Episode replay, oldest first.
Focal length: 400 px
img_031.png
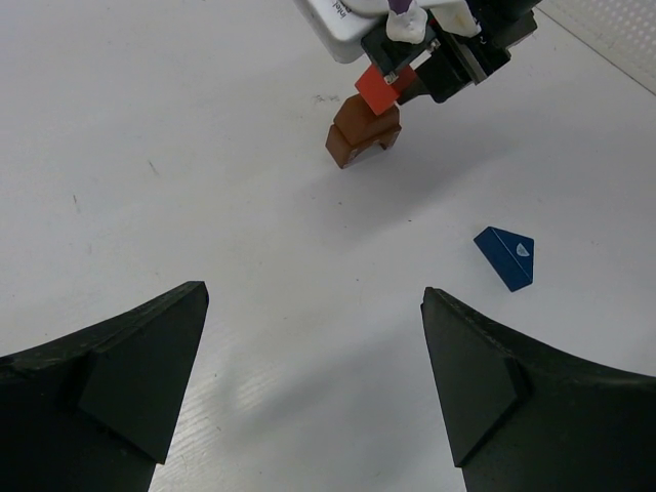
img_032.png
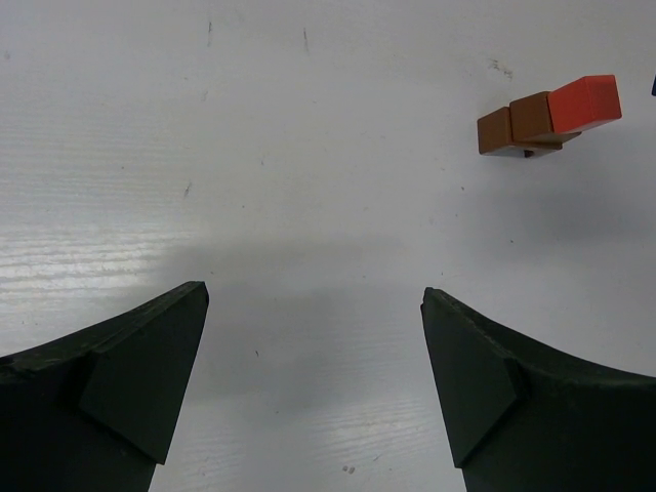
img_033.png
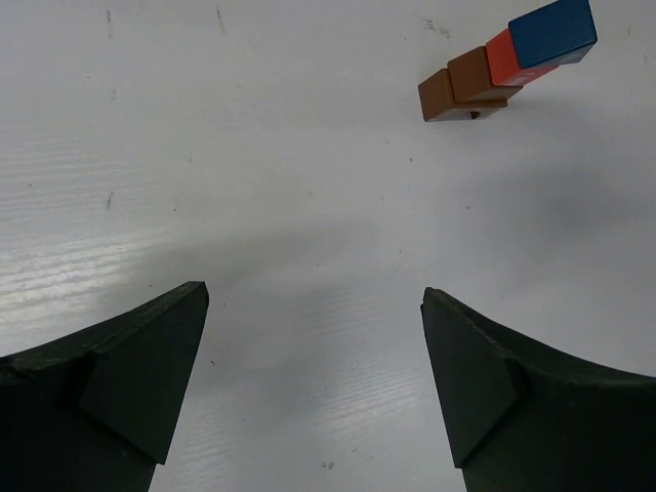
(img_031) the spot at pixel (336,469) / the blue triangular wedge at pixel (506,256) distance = 0.212 meters
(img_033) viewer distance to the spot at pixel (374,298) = 0.284 meters
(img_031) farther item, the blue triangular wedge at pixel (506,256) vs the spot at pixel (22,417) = The blue triangular wedge at pixel (506,256)
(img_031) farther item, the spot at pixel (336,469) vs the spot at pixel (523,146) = The spot at pixel (523,146)
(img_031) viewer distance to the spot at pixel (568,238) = 0.378 meters
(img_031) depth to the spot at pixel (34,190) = 0.312 meters
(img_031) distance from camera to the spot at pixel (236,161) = 0.350 meters
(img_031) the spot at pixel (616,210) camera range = 0.400 meters
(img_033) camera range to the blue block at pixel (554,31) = 0.228 meters
